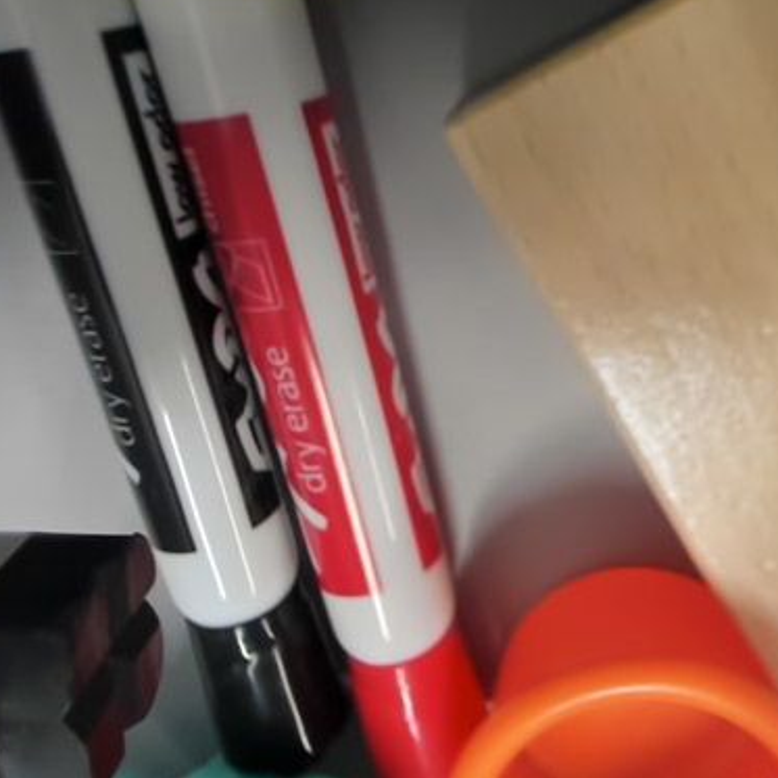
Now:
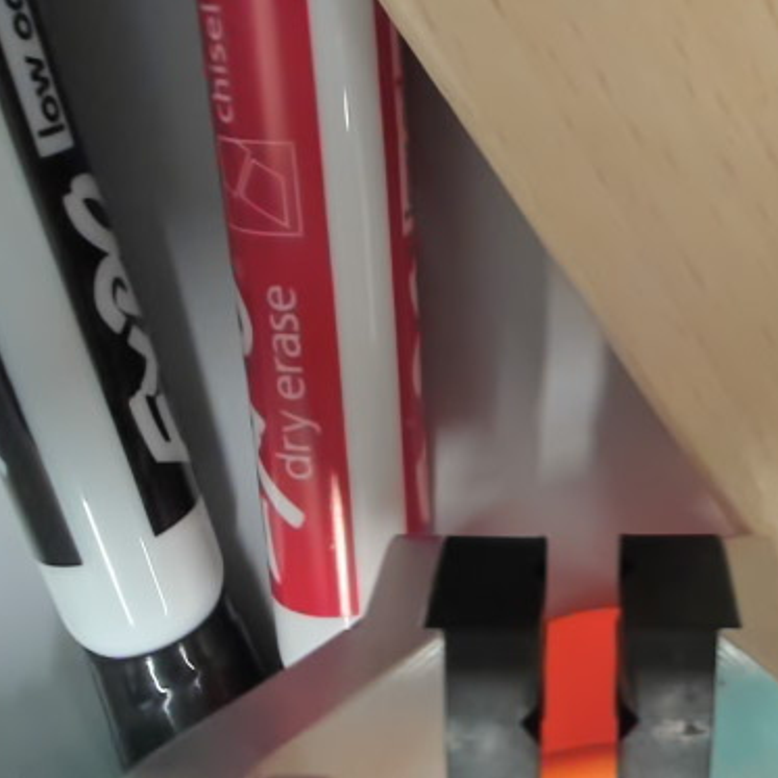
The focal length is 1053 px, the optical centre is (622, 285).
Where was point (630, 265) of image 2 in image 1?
[619, 343]
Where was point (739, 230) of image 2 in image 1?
[700, 322]
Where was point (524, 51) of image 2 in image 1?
[550, 186]
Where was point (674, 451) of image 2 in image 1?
[646, 480]
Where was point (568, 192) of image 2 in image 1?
[576, 288]
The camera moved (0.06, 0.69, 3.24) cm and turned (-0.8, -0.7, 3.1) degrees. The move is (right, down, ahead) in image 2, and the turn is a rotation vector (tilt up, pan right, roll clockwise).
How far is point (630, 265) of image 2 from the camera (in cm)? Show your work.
In image 1: (619, 343)
Lens distortion: small
With the camera's turn undone = (619, 343) rotated by (0.8, 0.7, -3.1) degrees = (635, 328)
Disparity in y = 328 - 265 = 63 px
Pixels from centre = 328 - 285 = 43 px
Depth = (focal length * move down - pixels from centre * move ahead) / disparity = (1053 * 0.69 - 43 * 3.24) / 63 = (726.57 - 139.32) / 63 = 587.25 / 63 = 9.3 cm
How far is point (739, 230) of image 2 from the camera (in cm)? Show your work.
In image 1: (700, 322)
Lens distortion: small
With the camera's turn undone = (700, 322) rotated by (0.8, 0.7, -3.1) degrees = (714, 303)
Disparity in y = 303 - 230 = 73 px
Pixels from centre = 303 - 285 = 18 px
Depth = (focal length * move down - pixels from centre * move ahead) / disparity = (1053 * 0.69 - 18 * 3.24) / 73 = (726.57 - 58.32) / 73 = 668.25 / 73 = 9.2 cm
